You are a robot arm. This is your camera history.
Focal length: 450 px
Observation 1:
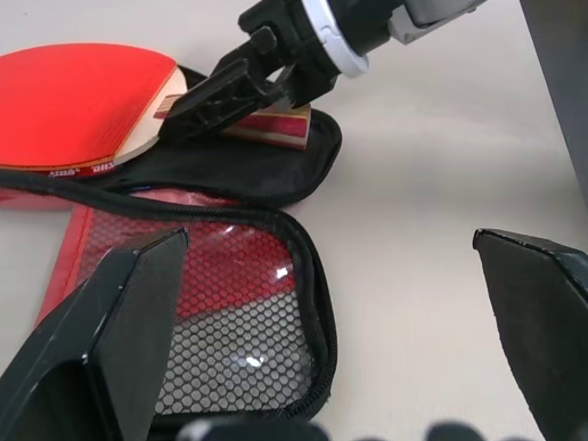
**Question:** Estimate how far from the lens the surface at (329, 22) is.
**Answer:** 21.8 centimetres

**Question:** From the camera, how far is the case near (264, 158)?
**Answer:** 27.2 centimetres

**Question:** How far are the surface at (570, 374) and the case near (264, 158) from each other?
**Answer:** 22.0 centimetres

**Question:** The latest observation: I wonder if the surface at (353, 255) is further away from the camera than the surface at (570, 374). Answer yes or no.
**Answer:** Yes

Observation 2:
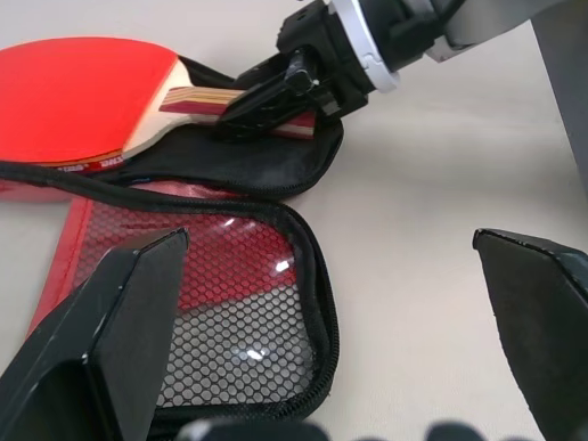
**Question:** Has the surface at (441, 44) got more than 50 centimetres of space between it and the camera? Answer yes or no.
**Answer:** No

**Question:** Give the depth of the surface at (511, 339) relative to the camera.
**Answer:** 8.9 centimetres

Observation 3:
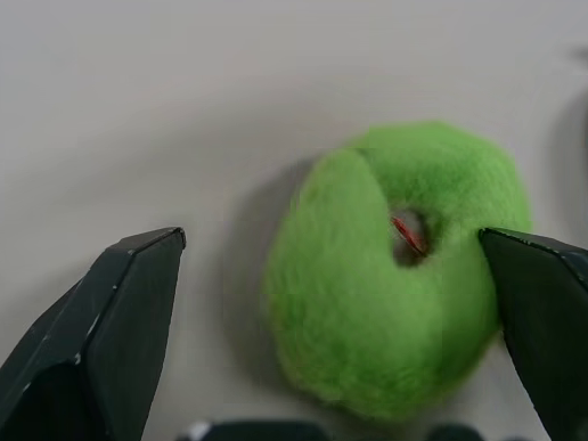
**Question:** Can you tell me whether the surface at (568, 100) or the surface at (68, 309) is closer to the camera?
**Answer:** The surface at (68, 309)

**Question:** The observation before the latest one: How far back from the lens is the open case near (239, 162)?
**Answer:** 26.0 centimetres

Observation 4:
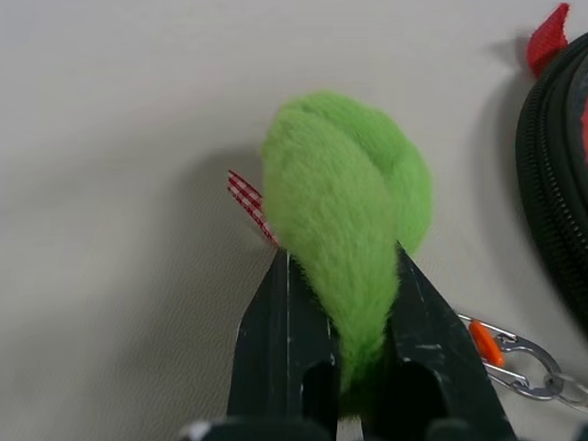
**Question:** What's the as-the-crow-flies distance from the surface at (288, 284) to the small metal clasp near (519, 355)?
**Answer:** 7.8 centimetres

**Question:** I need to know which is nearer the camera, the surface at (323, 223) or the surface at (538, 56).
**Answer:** The surface at (323, 223)

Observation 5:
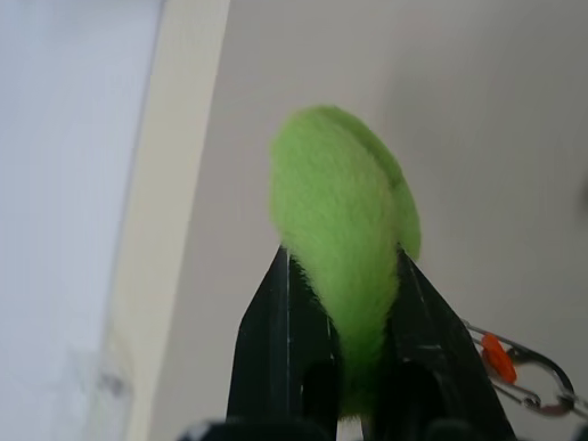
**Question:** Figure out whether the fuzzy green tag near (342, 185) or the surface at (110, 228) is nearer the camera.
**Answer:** The fuzzy green tag near (342, 185)

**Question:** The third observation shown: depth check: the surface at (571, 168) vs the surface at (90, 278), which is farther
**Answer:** The surface at (571, 168)

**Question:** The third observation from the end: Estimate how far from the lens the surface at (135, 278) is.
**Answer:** 7.2 centimetres

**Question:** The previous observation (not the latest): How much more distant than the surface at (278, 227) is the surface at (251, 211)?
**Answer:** 4.1 centimetres

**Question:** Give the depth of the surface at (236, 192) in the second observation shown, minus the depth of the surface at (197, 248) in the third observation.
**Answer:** 12.8 centimetres

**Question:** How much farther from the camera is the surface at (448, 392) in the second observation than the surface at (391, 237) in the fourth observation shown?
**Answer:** 11.1 centimetres

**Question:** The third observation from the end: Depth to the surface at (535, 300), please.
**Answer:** 7.9 centimetres

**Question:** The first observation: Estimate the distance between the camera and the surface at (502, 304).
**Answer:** 9.2 centimetres

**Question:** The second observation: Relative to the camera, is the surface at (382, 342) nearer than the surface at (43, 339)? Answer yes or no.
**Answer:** No

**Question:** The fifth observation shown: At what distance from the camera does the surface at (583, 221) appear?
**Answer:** 12.3 centimetres

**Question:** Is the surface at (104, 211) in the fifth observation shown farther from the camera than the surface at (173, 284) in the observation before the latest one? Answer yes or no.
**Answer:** Yes

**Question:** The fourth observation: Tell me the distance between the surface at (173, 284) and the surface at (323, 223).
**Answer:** 5.4 centimetres

